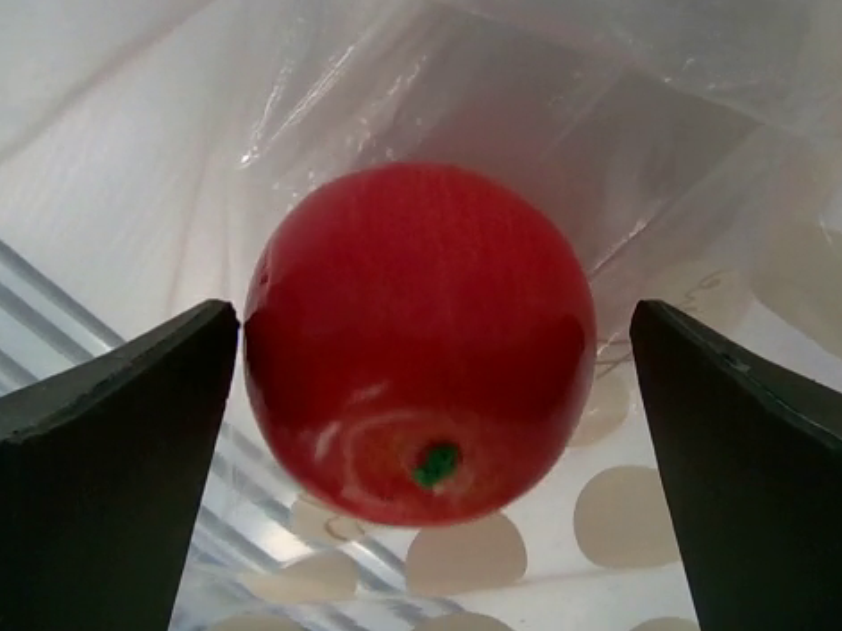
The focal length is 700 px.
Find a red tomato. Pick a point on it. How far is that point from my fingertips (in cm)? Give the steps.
Where the fingertips would meet: pixel (432, 312), depth ≈ 14.9 cm
Red tomato: pixel (421, 353), depth ≈ 12.1 cm
Forward = object depth − fingertip depth = 12.1 − 14.9 = -2.8 cm
Right of the fingertips ≈ -0.1 cm
Down from the fingertips ≈ 0.3 cm
Total distance = √(forward² + right² + down²) = √((-2.8)² + (-0.1)² + 0.3²) = 2.8 cm
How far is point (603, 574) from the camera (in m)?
0.239
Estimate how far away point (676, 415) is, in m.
0.123
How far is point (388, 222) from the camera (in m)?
0.134
